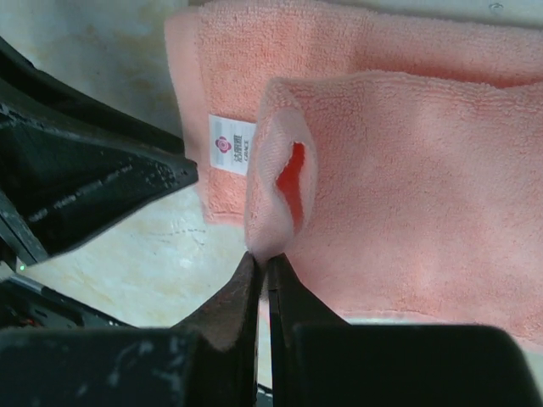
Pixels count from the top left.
**Question:** Next, the distance between point [131, 304] and point [428, 209].
1: 120cm 2: 247cm 3: 28cm 4: 58cm
**Answer:** 3

**Question:** Quick one: depth of point [279, 60]?
1: 30cm 2: 59cm 3: 16cm
**Answer:** 3

**Question:** Which of point [160, 70] and point [312, 52] is at the greater distance from the camera?
1: point [312, 52] 2: point [160, 70]
**Answer:** 2

